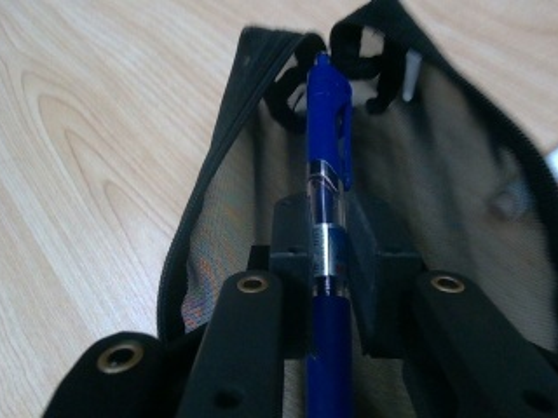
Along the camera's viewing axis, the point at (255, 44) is 13.7 cm out.
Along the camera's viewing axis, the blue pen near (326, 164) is 11.6 cm out.
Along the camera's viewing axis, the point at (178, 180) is 19.9 cm out.
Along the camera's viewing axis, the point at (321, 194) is 11.0 cm out.
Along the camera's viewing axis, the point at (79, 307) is 18.3 cm out.
